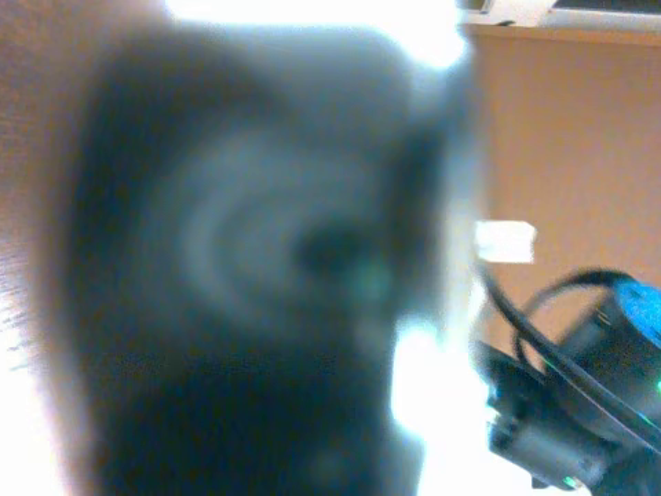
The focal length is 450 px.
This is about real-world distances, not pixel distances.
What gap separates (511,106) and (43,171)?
859mm

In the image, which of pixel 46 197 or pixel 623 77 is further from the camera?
pixel 623 77

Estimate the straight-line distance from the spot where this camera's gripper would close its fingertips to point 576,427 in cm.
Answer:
20.5

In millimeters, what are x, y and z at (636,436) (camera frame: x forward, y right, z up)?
(222, 156, -96)

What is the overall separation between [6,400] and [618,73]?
1.01 m

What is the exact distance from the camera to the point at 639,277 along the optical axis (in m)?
0.86

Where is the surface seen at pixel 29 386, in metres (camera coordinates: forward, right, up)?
(0.203, -0.137, -0.063)

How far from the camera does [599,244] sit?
34.10 inches

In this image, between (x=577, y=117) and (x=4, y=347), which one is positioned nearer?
(x=4, y=347)

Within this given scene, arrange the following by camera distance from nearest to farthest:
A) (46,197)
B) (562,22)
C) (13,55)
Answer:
(13,55) < (46,197) < (562,22)

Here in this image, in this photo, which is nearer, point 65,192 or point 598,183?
point 65,192

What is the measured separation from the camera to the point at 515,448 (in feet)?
0.80

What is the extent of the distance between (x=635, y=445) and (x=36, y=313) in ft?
0.99

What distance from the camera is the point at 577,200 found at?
864mm

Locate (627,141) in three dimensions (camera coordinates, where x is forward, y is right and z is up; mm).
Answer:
(839, 567, 204)

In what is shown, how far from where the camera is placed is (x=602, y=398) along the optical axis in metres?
0.22

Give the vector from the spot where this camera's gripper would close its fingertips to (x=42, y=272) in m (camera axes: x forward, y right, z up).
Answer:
(0.103, -0.128, 0.023)

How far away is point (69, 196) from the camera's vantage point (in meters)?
0.20

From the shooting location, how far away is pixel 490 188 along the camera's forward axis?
0.89 meters

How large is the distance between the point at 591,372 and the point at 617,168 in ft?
2.59

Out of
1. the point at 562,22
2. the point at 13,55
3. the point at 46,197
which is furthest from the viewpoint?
the point at 562,22

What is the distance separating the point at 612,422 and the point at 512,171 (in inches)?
28.67

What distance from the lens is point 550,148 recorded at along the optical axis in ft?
2.83

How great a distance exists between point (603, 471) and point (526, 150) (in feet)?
2.42

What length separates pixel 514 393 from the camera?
0.24 m

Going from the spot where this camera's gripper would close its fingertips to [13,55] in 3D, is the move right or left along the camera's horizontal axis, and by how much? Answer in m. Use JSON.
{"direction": "left", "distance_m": 0.124}

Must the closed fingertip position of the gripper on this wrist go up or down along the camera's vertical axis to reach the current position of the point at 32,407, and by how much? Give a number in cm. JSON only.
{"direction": "down", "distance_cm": 3.9}
